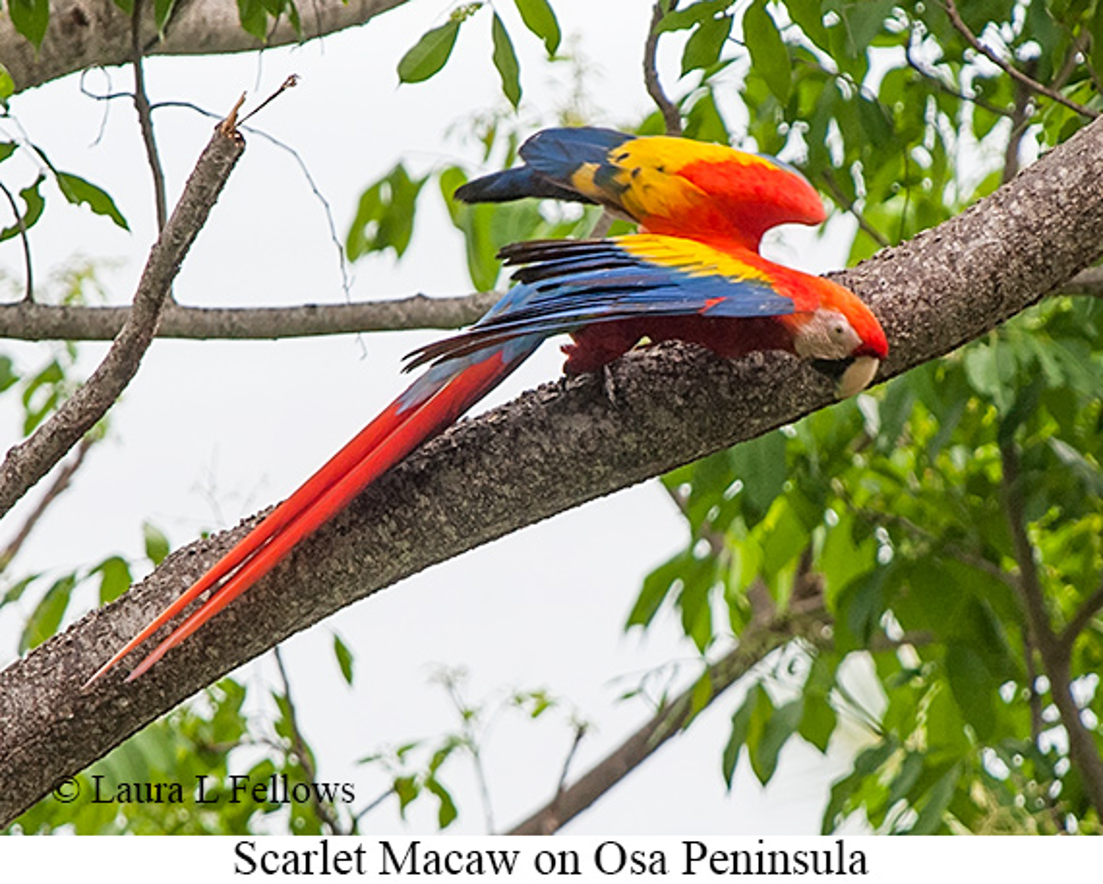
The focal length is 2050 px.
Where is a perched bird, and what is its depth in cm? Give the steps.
Location: (595, 308)
Edges: (89, 679), (809, 186)
Apparent size = sqrt((809 - 89)^2 + (679 - 186)^2) = 873 px
Real size ≈ 71.0 cm
Distance from the camera = focal length * real size / apparent size = 2050 * 71.0 / 873 = 166.7 cm
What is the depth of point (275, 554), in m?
1.646
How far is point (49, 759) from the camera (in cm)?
167.7
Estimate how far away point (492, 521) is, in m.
1.708
